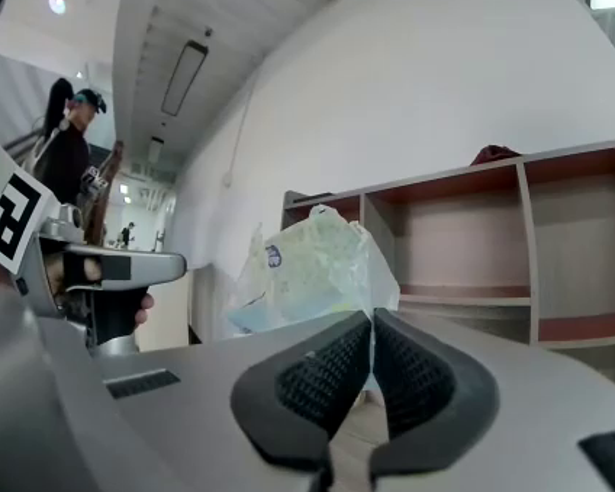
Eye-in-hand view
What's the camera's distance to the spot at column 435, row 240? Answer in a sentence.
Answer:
It's about 0.452 meters away.
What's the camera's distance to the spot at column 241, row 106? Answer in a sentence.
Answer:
I'd estimate 1.919 meters.
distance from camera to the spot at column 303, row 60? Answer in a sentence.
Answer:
The depth is 1.127 meters.
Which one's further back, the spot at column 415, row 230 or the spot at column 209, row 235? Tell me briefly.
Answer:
Looks like the spot at column 209, row 235.
